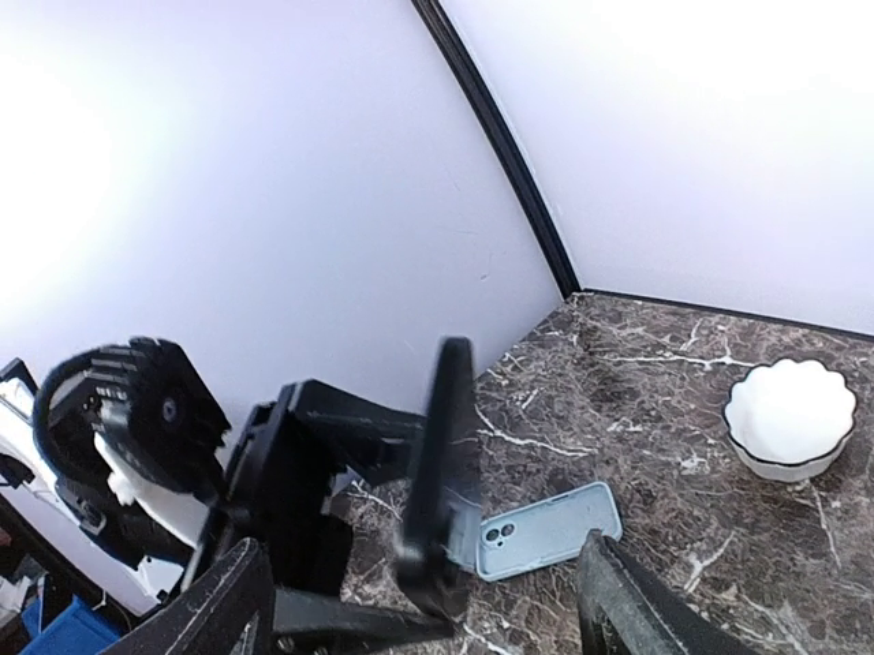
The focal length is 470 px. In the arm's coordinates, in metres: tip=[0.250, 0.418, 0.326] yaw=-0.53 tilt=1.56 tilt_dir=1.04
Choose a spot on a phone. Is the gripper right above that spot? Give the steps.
Phone: at (538, 535)
Going straight down, the gripper lands at: (426, 566)
Error right in the image ~ -0.031 m (measured in the arm's xy plane; from this camera angle, the point appears right of the landing spot)
Error up in the image ~ 0.240 m
Image right, in the arm's axes = (cos(yaw), sin(yaw)) = (cos(-0.53), sin(-0.53)) = (0.863, -0.506)
Image up, in the arm's axes = (-sin(yaw), cos(yaw)) = (0.506, 0.863)
Move = error right * image right + error up * image up = -0.031 * (0.863, -0.506) + 0.240 * (0.506, 0.863) = (0.095, 0.223) m
Goal = tip + move = (0.250, 0.418) + (0.095, 0.223) = (0.345, 0.641) m
Length of the move = sqrt(0.095**2 + 0.223**2) = 0.242 m
Lined up (within 0.02 m)? 0.242 >= 0.02, so no
